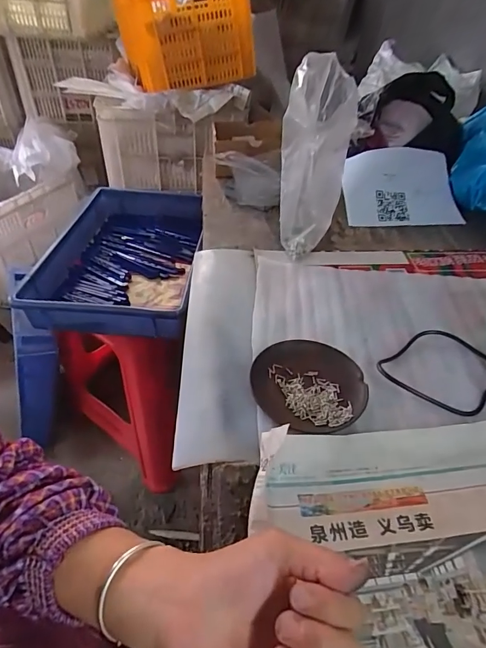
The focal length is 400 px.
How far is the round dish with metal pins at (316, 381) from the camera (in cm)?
41.6
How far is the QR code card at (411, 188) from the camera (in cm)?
72.8
